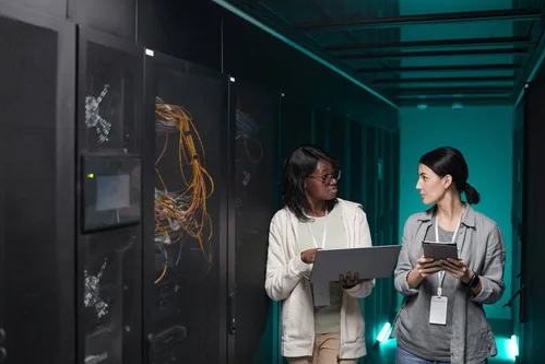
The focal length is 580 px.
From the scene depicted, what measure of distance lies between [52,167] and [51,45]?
0.35 meters

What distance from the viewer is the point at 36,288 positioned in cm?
165

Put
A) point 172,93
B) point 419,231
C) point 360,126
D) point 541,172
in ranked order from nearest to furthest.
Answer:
point 172,93, point 419,231, point 541,172, point 360,126

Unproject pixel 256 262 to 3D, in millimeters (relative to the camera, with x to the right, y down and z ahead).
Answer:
(-88, 435, 3159)

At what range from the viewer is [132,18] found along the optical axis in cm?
211

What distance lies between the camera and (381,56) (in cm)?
466

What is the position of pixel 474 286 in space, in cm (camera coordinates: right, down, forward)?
(88, 46, 252)

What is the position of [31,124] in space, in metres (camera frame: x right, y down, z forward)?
(-0.66, -0.16, 1.61)

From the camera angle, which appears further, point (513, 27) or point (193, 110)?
point (513, 27)

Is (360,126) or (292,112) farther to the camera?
(360,126)

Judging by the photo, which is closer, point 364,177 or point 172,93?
point 172,93

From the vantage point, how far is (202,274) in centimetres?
258

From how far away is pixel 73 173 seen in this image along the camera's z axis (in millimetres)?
1759

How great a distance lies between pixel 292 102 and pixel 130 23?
1702mm

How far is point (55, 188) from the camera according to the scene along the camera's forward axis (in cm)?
170

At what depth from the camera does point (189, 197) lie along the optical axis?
245 centimetres

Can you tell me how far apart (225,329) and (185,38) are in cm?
136

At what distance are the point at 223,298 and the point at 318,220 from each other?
658mm

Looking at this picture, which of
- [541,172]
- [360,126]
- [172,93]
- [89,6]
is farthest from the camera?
[360,126]

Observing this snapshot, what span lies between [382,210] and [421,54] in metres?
2.61

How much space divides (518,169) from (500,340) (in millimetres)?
2180

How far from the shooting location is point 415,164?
870 cm

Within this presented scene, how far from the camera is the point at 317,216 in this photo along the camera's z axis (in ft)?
10.2
